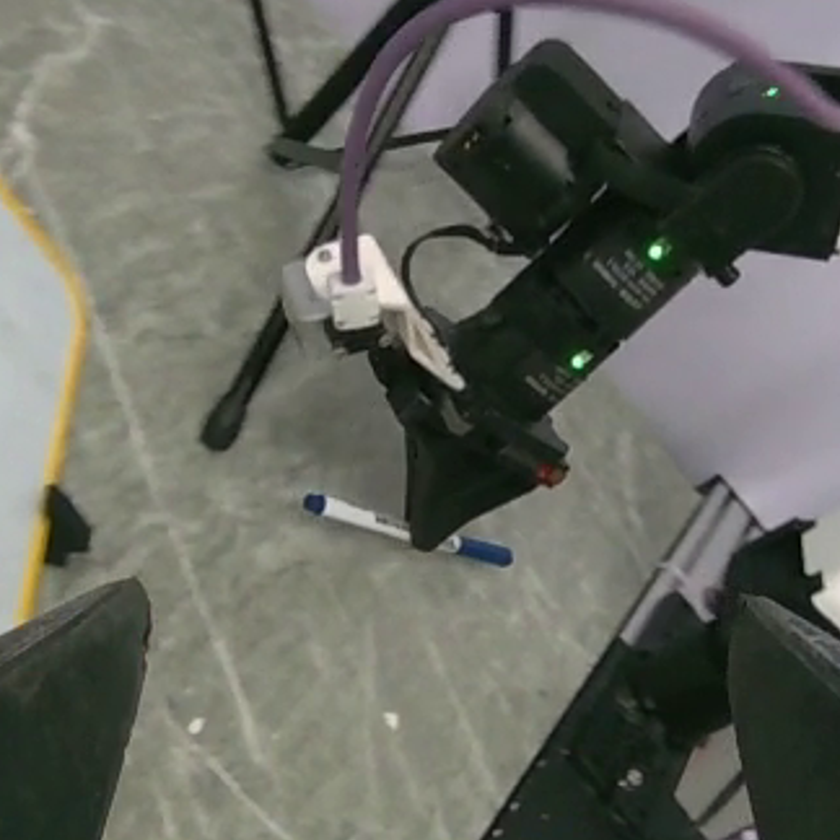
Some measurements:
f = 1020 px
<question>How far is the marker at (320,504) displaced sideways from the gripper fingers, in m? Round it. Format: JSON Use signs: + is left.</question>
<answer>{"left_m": 0.08}</answer>
